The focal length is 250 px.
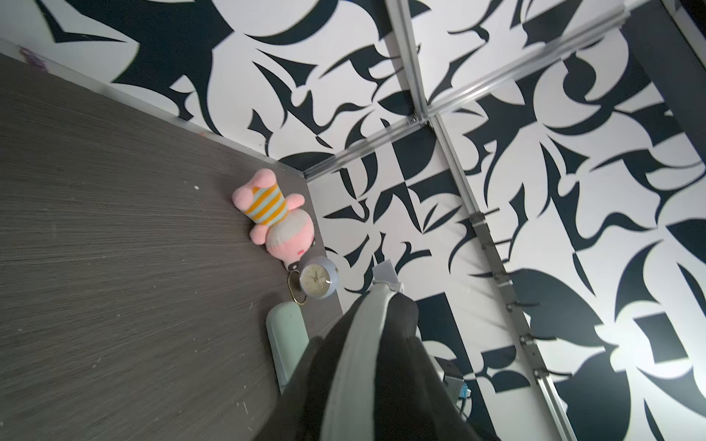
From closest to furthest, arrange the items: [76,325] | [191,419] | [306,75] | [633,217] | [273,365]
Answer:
[76,325], [191,419], [273,365], [306,75], [633,217]

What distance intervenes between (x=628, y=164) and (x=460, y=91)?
0.444 metres

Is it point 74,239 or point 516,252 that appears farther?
point 516,252

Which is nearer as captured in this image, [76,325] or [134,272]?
[76,325]

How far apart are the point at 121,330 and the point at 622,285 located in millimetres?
936

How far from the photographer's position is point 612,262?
59.5cm

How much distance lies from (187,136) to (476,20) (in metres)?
0.599

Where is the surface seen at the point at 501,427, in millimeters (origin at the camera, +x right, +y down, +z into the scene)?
(360, 517, 631)

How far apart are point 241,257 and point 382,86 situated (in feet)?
1.566

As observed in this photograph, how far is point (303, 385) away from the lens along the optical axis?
0.068 meters

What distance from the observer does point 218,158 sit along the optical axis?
0.491 metres

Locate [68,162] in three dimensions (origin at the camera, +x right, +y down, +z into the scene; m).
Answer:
(-0.328, -0.052, 0.278)

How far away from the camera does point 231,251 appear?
44.1 cm

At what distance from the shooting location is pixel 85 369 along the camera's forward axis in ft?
0.772

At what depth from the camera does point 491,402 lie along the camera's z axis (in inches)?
25.32

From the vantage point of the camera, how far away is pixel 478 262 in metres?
0.687

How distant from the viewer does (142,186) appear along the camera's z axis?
34.3cm

